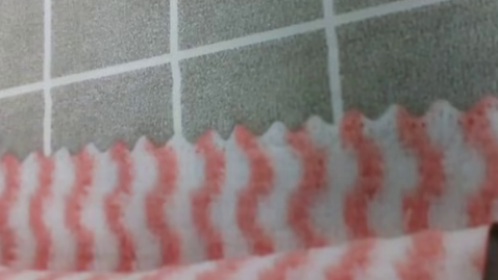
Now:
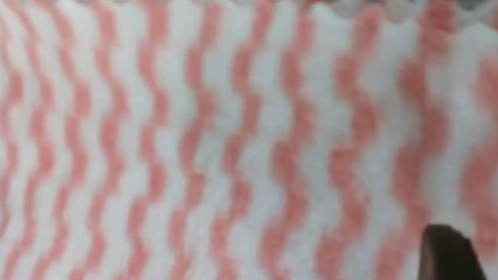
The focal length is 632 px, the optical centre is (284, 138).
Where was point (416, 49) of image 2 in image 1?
[341, 160]
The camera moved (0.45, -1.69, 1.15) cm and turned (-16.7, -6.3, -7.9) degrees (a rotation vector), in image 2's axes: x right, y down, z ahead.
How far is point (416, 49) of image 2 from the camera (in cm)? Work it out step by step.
Match in image 1: (341, 160)
Lens distortion: small
Without the rotation = (341, 160) rotated by (16.7, 6.3, 7.9) degrees = (425, -15)
Parallax in y = -15 - 49 = -64 px
Pixels from centre = -15 - 138 = -153 px
Depth = (focal length * move down - pixels from centre * move ahead) / parallax = (632 * (-1.69) - (-153) * 1.15) / (-64) = (-1068.08 - (-175.95)) / (-64) = -892.13 / (-64) = 13.9 cm
